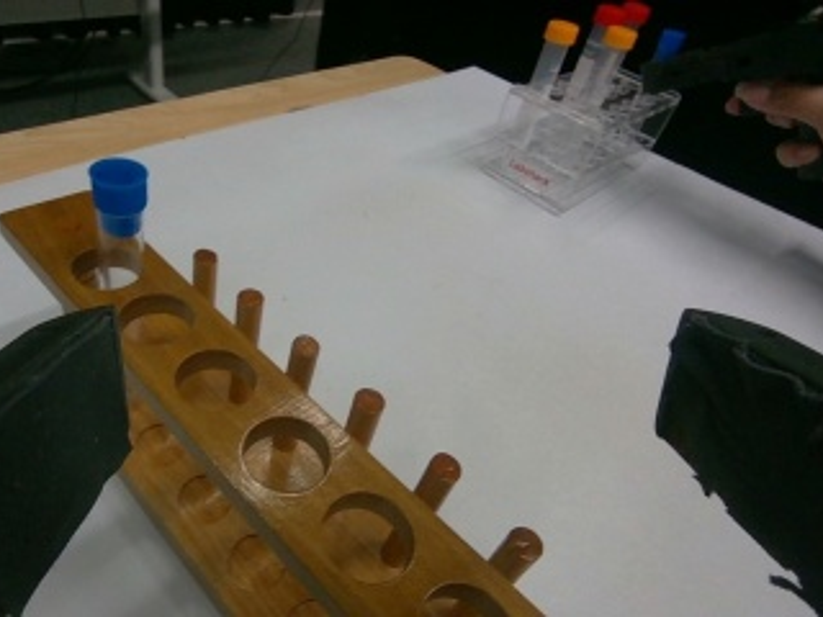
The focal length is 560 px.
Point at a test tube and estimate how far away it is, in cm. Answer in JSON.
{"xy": [117, 173], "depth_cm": 16.1}
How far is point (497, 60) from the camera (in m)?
1.15
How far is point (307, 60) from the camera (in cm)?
223.3
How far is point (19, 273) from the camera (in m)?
0.29
